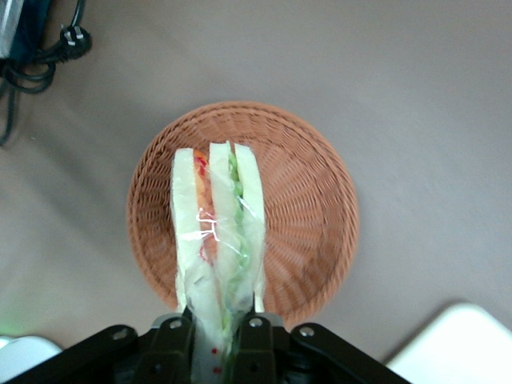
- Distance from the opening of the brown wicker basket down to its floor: 4.0 cm
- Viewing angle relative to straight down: 11°
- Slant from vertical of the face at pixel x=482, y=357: 89°
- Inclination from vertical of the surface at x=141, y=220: 24°
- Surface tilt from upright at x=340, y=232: 31°
